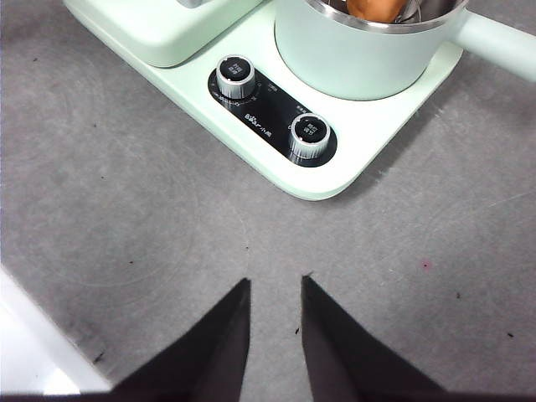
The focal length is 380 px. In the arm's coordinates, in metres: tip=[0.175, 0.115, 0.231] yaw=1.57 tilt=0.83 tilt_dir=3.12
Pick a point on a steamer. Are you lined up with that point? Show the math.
Steamer: pixel (361, 54)
Where the gripper would land if lowered vertically: (268, 349)
Offset right in the image ≈ 0.067 m
Offset up in the image ≈ 0.203 m
Image right, in the arm's axes = (cos(yaw), sin(yaw)) = (cos(1.57), sin(1.57)) = (0.001, 1.000)
Image up, in the arm's axes = (-sin(yaw), cos(yaw)) = (-1.000, 0.001)
Move = offset right * image right + offset up * image up = 0.067 * (0.001, 1.000) + 0.203 * (-1.000, 0.001) = (-0.203, 0.067) m
Target = tip + move = (0.175, 0.115) + (-0.203, 0.067) = (-0.028, 0.182) m
Distance to move = sqrt((-0.203)^2 + 0.067^2) = 0.214 m
Lined up (within 0.02 m)? 0.214 >= 0.02, so no
